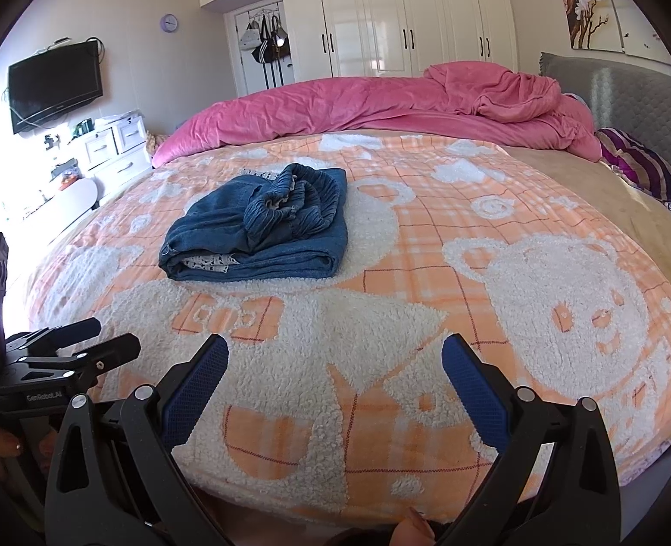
point 471,132 depth value: 628 mm
point 239,182 camera depth: 303 mm
distance between point 388,162 and point 226,137: 670 mm
measured distance point 471,132 to point 239,182: 683 mm
point 113,290 camera depth: 239 mm
